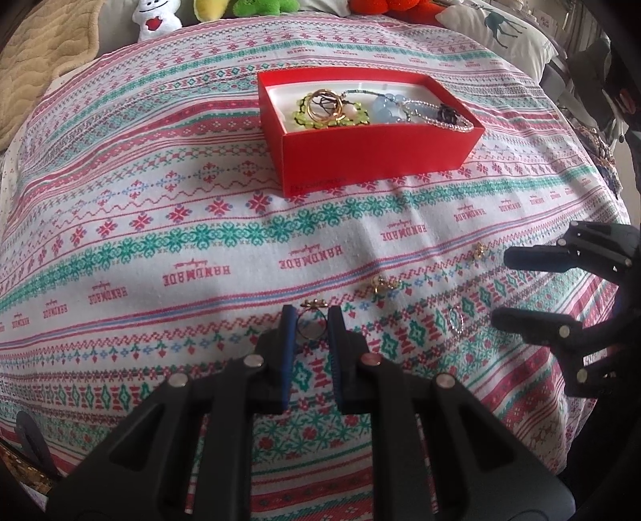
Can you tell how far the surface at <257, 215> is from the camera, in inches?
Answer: ~6.5 inches
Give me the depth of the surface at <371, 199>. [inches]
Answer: ~6.9 inches
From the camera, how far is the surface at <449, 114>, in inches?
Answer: ~5.9 inches
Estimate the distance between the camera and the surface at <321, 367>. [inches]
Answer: ~4.8 inches
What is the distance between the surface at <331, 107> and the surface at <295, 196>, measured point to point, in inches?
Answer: ~3.0 inches
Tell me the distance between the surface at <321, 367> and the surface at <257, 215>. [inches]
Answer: ~4.2 inches
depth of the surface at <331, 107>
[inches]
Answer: ~6.5 inches
